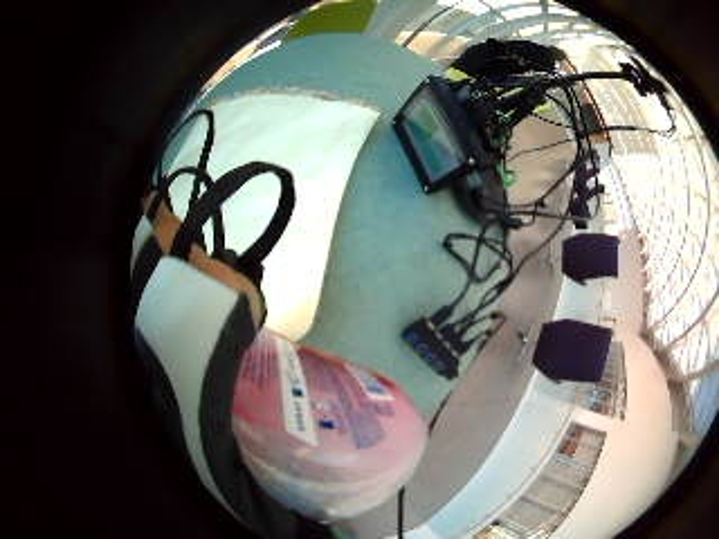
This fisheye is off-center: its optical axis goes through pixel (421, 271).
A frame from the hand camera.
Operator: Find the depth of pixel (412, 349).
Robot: Roughly 23.6 centimetres.
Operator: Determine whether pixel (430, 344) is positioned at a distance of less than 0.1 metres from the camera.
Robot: No.
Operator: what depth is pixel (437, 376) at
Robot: Roughly 26.3 centimetres.
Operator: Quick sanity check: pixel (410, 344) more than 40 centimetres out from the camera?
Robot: No.
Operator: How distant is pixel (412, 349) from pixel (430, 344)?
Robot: Roughly 2.9 centimetres.
